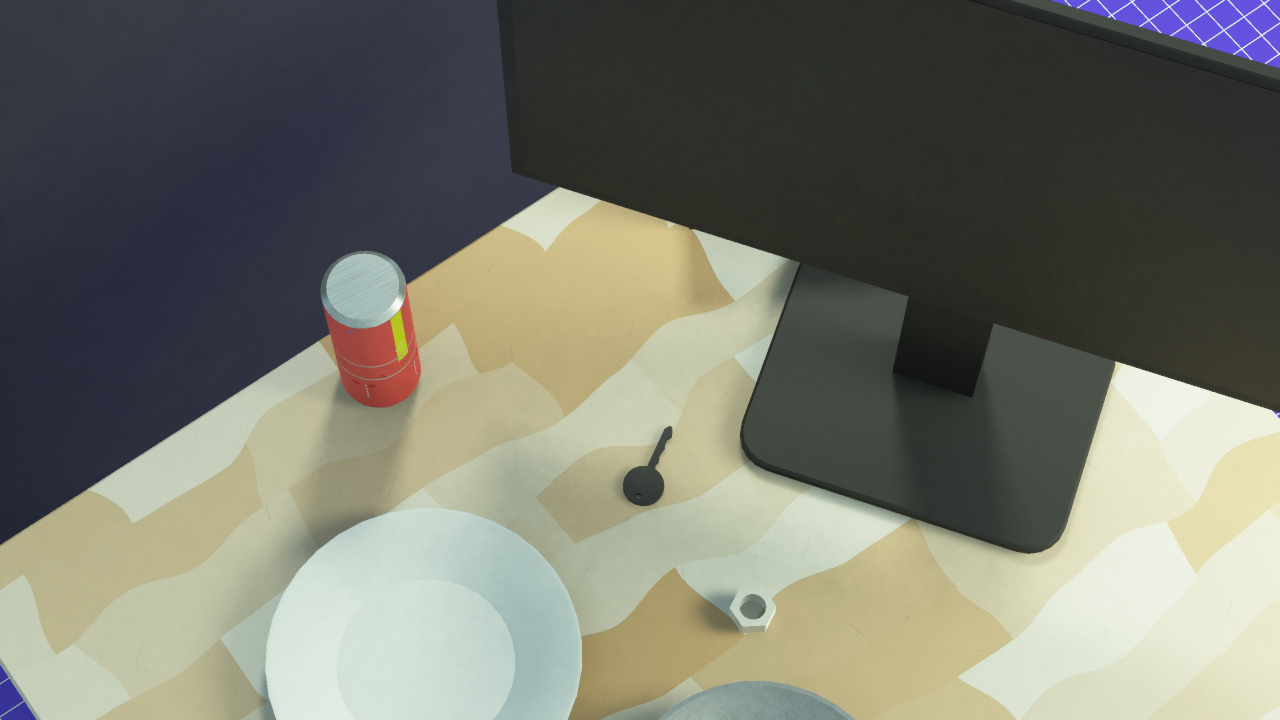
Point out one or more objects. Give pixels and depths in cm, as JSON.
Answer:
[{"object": "nut", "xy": [752, 623], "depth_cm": 171.7}, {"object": "key", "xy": [647, 477], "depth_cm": 176.9}]

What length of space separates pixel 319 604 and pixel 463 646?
0.312 feet

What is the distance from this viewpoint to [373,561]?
1.736 m

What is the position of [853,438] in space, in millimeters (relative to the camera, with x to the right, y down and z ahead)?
(139, 51, 1773)

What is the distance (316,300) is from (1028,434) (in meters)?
0.906

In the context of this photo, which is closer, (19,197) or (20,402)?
(19,197)

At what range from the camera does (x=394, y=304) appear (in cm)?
167.5

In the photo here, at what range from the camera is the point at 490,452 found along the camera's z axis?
1779 mm

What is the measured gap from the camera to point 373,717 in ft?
5.584

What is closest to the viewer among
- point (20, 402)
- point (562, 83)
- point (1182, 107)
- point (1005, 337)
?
point (1182, 107)

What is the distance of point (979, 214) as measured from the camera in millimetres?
1540

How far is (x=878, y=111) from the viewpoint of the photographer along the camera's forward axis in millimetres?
1476

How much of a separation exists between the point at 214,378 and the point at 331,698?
0.825m

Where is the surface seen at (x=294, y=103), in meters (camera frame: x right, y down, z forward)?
(-0.277, -0.206, 2.180)

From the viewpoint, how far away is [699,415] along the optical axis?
1.790 meters

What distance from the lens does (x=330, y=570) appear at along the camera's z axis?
1729 mm

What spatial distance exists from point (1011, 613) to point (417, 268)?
979 mm

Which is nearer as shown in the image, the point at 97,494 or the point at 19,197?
the point at 97,494
